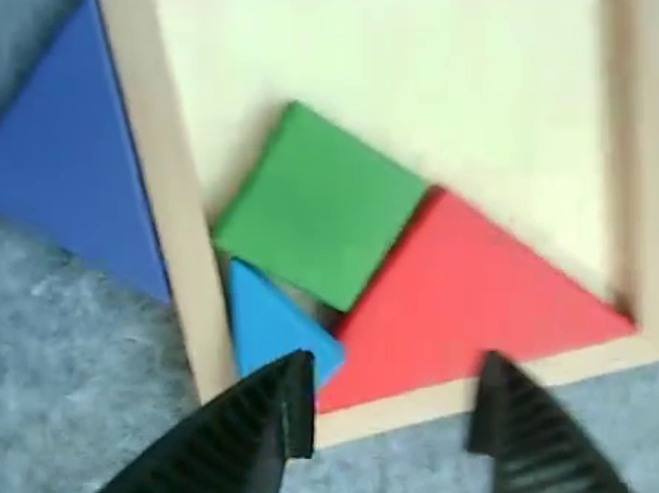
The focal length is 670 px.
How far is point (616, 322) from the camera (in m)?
0.17
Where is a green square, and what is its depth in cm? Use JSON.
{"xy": [322, 202], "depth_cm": 14.5}
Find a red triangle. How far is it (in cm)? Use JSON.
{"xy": [477, 298], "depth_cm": 16.1}
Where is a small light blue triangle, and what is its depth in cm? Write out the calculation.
Location: (277, 326)
Endpoints: (237, 370), (295, 303)
Size in the image = √((295 − 237)² + (370 − 303)²) = 89 px
Physical size ≈ 2.0 cm
Depth = focal length × physical size ÷ size in the image = 670 × 2.0 ÷ 89 = 15.1 cm
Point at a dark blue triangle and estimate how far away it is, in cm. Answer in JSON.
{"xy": [61, 165], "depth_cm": 13.2}
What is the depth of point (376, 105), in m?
0.15
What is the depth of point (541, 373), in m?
0.17
